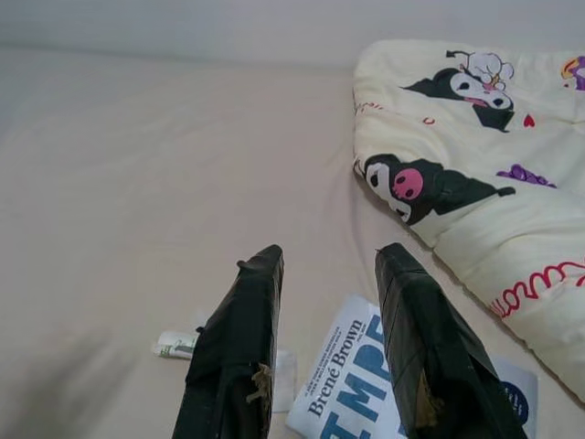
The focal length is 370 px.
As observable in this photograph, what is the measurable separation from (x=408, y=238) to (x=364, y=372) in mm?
210

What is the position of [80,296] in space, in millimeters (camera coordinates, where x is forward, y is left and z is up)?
(470, 272, -103)

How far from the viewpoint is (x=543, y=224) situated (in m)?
0.387

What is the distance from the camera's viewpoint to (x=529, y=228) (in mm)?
389

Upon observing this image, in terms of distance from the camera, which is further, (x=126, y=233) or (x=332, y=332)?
(x=126, y=233)

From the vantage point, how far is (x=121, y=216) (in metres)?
0.566

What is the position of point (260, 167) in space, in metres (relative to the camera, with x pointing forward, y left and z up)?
(0.634, 0.058, 0.082)

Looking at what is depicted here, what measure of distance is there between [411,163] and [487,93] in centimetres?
35.0

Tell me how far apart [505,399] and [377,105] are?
0.661m

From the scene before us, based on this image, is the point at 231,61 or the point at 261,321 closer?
the point at 261,321

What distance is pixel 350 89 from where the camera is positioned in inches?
32.44

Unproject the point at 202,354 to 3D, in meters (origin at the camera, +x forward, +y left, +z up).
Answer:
(0.065, 0.016, -0.024)

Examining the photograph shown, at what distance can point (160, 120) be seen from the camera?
0.772 metres

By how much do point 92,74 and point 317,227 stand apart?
75.1 centimetres

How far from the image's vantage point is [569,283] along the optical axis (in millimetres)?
349

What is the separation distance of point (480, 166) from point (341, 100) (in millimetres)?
357

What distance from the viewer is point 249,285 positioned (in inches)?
3.03

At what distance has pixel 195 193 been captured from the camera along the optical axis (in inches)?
23.44

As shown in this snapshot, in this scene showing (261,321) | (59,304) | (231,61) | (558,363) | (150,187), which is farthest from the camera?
(231,61)

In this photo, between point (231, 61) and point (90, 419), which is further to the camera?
point (231, 61)

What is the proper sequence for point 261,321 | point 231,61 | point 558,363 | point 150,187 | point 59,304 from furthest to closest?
1. point 231,61
2. point 150,187
3. point 59,304
4. point 558,363
5. point 261,321

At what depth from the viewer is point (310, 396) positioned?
361mm

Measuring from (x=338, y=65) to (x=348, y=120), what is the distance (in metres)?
0.237
